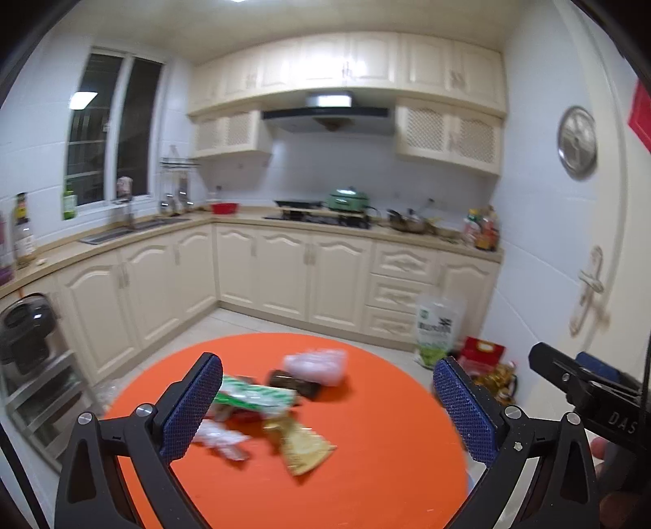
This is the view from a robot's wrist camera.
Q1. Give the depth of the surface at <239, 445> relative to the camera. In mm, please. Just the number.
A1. 210

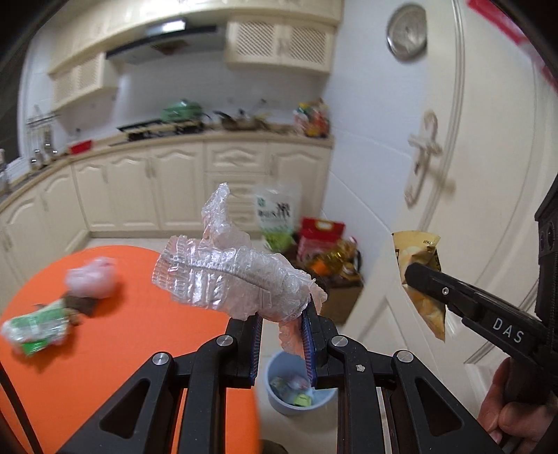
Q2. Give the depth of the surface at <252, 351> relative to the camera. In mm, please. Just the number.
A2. 70

